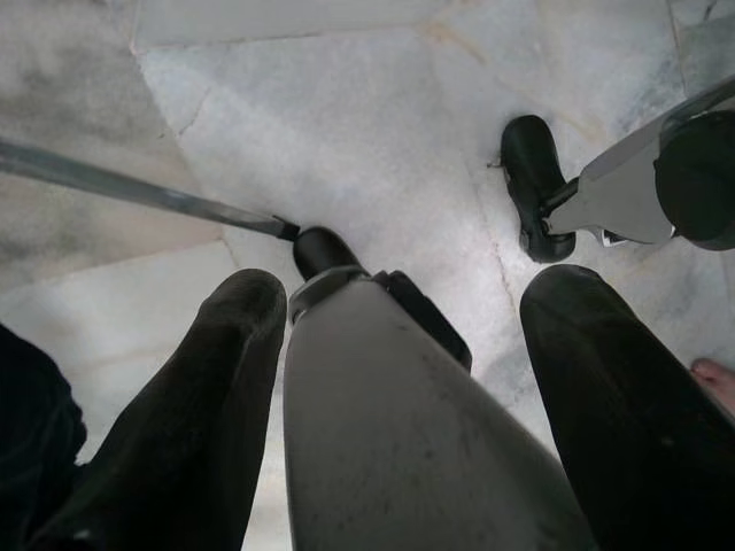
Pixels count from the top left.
How far away from the viewer does point (388, 340) sit? Answer: Looks like 5.8 inches.
camera to point (162, 319) distance pls Answer: Around 22.6 inches.
Tell me the distance from the viewpoint to point (383, 38). Answer: It's roughly 20.8 inches from the lens.
If I'm looking through this camera, how far away is point (527, 261)? Answer: 24.5 inches.
How far does point (695, 59) lie from the point of view of this shot? Answer: That's 22.9 inches.
